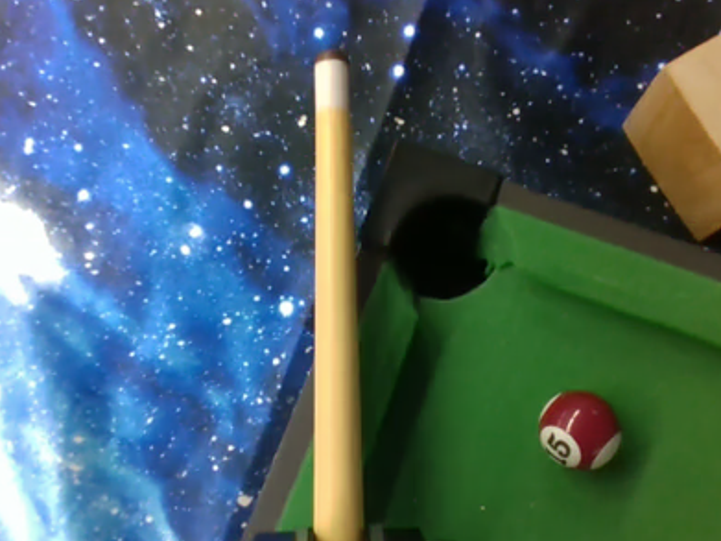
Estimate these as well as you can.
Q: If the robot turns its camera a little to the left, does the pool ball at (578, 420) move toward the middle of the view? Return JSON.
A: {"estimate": "no"}
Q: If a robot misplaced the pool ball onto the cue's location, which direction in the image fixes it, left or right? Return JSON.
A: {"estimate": "right"}
